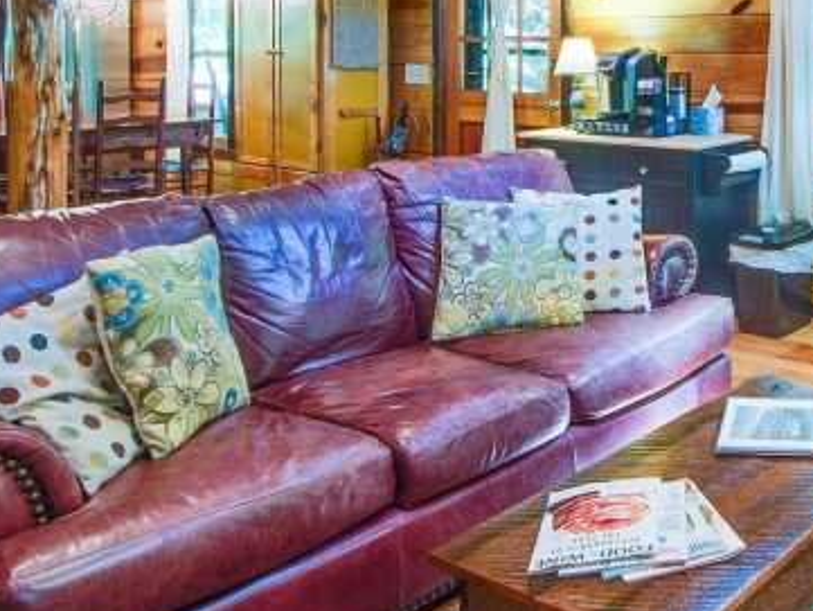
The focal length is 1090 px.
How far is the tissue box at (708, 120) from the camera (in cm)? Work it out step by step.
Opposite edges: (689, 120), (723, 120)
Real span ~ 16.5 cm
Span in pixels = 723 - 689 = 34 px
Depth = focal length * real span / span in pixels = 1090 * 16.5 / 34 = 529.0 cm
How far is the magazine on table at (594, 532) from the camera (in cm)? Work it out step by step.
Opposite edges: (534, 539), (656, 529)
Real span ~ 20.9 cm
Span in pixels = sqrt((656 - 534)**2 + (539 - 529)**2) = 122 px
Depth = focal length * real span / span in pixels = 1090 * 20.9 / 122 = 186.7 cm
